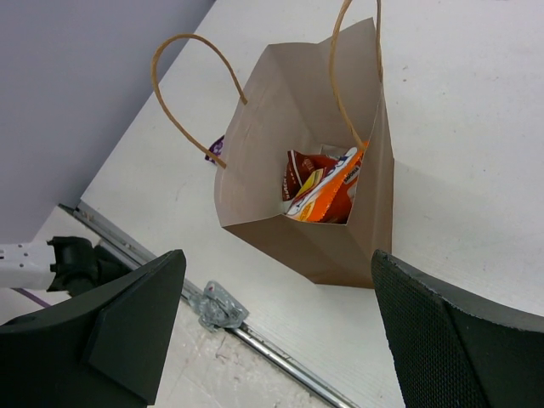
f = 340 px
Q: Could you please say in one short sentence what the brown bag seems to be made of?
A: The bag seems to be made of stiff brown paper.
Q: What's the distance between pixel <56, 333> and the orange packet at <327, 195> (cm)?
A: 25.1
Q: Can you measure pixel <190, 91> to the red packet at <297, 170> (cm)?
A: 49.5
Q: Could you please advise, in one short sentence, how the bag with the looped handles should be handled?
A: Lift it gently by both handles, keeping it upright so the contents don't spill.
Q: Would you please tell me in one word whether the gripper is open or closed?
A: Open
